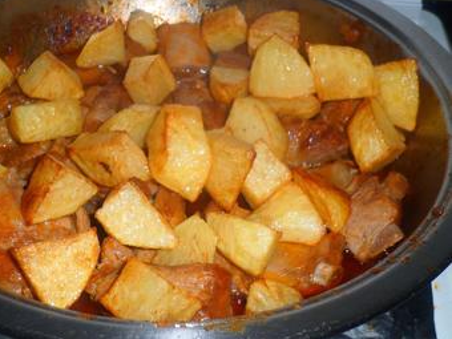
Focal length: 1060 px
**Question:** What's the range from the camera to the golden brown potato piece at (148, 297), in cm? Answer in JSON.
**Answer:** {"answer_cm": 50.5}

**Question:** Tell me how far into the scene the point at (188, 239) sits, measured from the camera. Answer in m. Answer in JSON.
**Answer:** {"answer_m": 0.542}

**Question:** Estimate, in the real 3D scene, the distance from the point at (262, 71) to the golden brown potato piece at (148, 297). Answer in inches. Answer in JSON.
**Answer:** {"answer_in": 6.7}

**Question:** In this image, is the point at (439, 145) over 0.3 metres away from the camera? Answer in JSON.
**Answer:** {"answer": true}

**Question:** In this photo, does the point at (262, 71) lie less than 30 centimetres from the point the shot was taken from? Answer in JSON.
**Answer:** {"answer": false}

